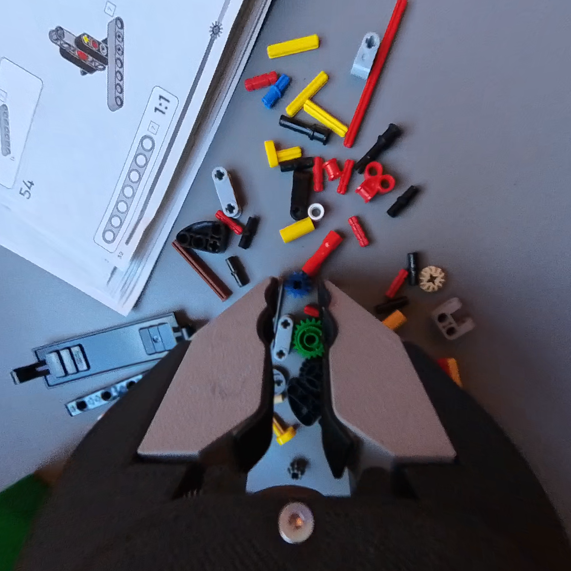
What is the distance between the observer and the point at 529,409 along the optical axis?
0.487ft

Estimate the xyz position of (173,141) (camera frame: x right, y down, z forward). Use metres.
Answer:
(-0.051, -0.065, 0.149)

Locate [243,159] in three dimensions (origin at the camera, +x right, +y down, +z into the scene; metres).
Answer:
(-0.020, -0.061, 0.157)

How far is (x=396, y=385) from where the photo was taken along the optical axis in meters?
0.076

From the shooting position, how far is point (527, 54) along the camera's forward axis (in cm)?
13.9

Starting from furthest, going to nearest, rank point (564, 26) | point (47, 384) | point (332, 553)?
1. point (47, 384)
2. point (564, 26)
3. point (332, 553)

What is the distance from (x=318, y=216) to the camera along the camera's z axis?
153 millimetres

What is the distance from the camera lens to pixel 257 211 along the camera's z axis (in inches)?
6.21

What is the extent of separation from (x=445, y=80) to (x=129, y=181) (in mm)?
155

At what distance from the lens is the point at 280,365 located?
0.529ft

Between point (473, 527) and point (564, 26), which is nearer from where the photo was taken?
point (473, 527)

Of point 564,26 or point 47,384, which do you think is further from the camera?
point 47,384

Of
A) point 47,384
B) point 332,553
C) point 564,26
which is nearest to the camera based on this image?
point 332,553

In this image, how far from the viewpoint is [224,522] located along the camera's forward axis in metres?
0.047

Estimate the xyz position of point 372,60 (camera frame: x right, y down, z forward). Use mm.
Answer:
(38, -97, 140)

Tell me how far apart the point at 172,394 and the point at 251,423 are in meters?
0.023

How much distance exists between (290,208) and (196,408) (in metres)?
0.103

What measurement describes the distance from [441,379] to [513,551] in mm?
38

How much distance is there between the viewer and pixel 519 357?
0.148m

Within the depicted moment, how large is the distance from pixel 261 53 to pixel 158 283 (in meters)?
0.122

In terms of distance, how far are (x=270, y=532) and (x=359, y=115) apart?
0.514 feet

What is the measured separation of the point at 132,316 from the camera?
0.556 ft
